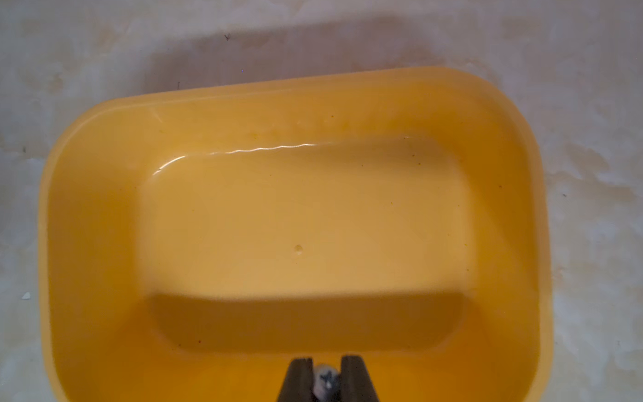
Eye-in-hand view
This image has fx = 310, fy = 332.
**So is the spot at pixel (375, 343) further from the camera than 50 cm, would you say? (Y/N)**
N

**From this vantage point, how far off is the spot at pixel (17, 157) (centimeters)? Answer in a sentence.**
Looking through the camera, the spot at pixel (17, 157) is about 23.8 cm away.

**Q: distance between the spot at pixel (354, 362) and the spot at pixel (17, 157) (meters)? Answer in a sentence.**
A straight line from the spot at pixel (354, 362) to the spot at pixel (17, 157) would be 0.294 m long.

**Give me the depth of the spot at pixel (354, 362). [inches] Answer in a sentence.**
Looking through the camera, the spot at pixel (354, 362) is about 3.6 in away.

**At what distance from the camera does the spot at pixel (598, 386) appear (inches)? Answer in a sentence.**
From the lens, the spot at pixel (598, 386) is about 7.6 in away.

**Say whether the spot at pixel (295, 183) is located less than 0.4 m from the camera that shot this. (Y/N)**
Y

